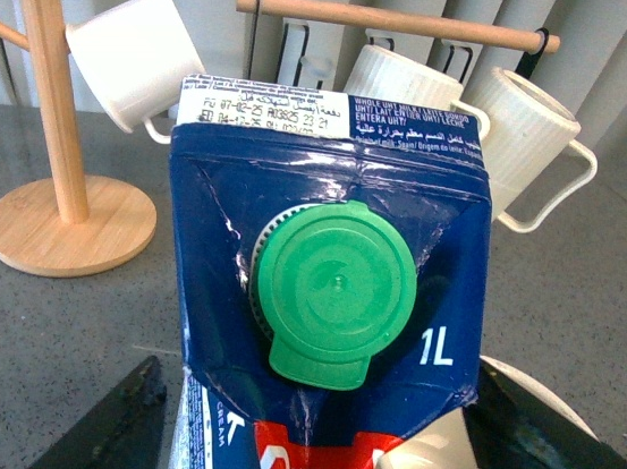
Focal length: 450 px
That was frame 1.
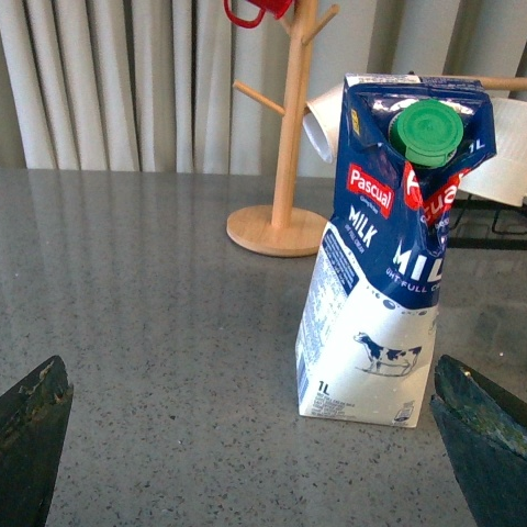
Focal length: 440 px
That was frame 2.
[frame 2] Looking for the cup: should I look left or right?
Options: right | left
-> right
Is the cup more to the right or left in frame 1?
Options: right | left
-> left
